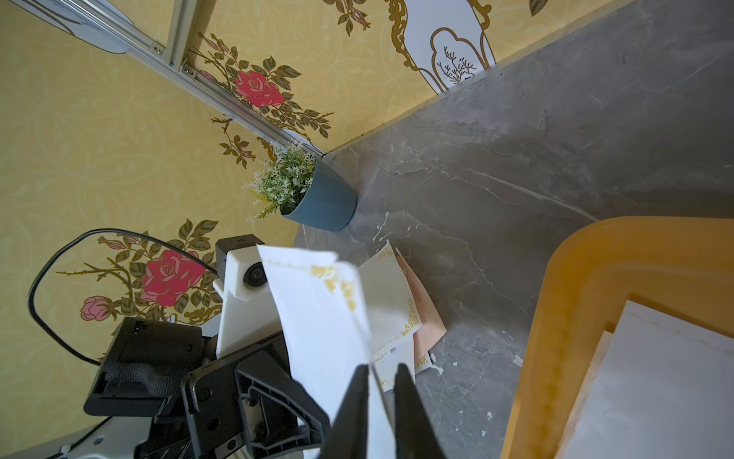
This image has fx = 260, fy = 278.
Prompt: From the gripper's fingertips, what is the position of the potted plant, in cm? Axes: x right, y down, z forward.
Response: [-14.3, -12.8, 39.1]

